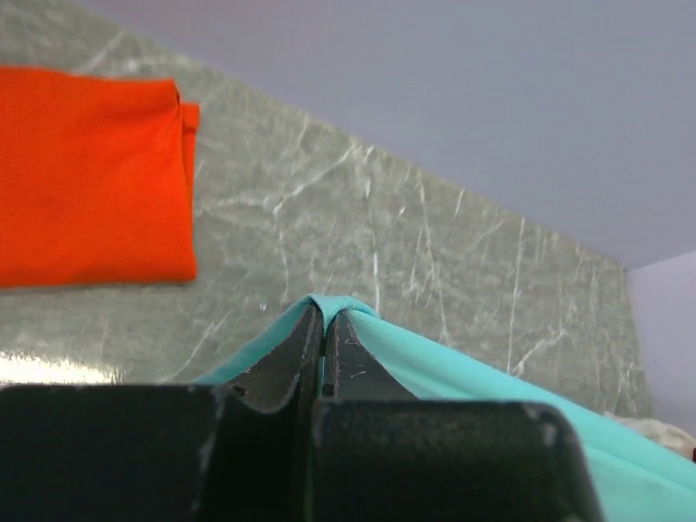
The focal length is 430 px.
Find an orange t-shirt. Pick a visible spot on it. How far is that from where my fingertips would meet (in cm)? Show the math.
Where the fingertips would meet: pixel (329, 314), depth ≈ 14.9 cm
Orange t-shirt: pixel (98, 151), depth ≈ 37.5 cm
Ahead = object depth − fingertip depth = 37.5 − 14.9 = 22.6 cm
Right of the fingertips ≈ -21.5 cm
Down from the fingertips ≈ -11.7 cm
Straight-line distance = √(ahead² + right² + down²) = √(22.6² + (-21.5)² + (-11.7)²) = 33.3 cm
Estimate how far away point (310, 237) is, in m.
0.506
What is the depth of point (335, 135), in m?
0.580
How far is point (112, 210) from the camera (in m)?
0.365
